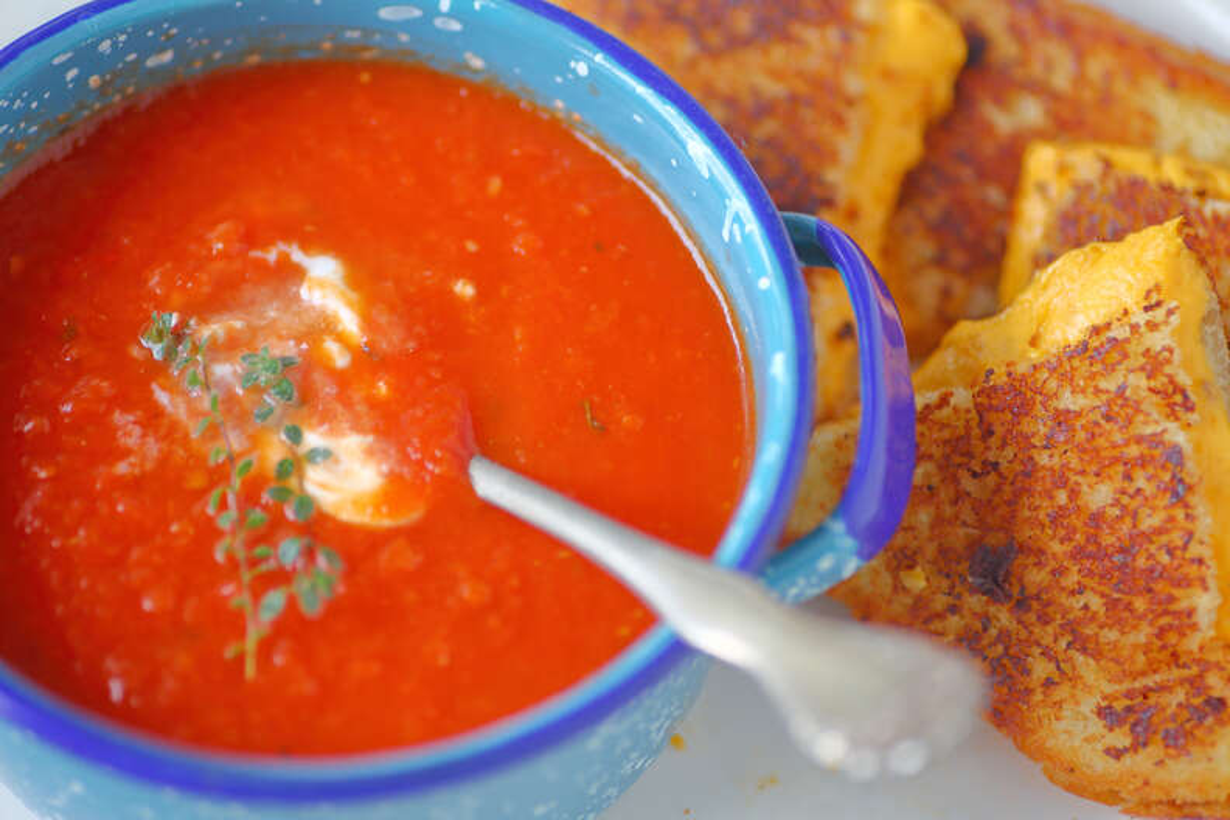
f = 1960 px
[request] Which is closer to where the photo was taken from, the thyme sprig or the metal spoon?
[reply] metal spoon
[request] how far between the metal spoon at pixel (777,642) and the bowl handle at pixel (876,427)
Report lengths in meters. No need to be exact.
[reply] 0.05
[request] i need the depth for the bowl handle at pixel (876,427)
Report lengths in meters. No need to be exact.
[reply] 0.31
